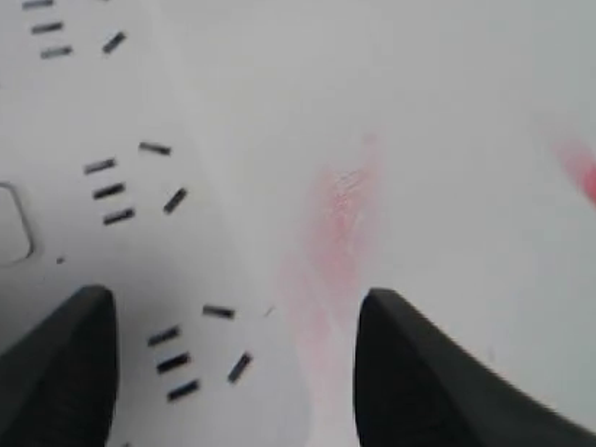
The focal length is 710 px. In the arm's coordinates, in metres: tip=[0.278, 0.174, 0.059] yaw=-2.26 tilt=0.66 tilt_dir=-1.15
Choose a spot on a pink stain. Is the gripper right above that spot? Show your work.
Pink stain: pixel (341, 206)
Spot straight below the gripper: (167, 366)
Error right in the image ~ 0.064 m
Error up in the image ~ 0.048 m
Image right, in the arm's axes = (cos(yaw), sin(yaw)) = (cos(-2.26), sin(-2.26)) = (-0.636, -0.772)
Image up, in the arm's axes = (-sin(yaw), cos(yaw)) = (0.772, -0.636)
Move = error right * image right + error up * image up = 0.064 * (-0.636, -0.772) + 0.048 * (0.772, -0.636) = (-0.004, -0.080) m
Goal = tip + move = (0.278, 0.174) + (-0.004, -0.080) = (0.274, 0.094) m
Length of the move = sqrt((-0.004)**2 + (-0.080)**2) = 0.080 m
Lined up (within 0.02 m)? 0.080 >= 0.02, so no
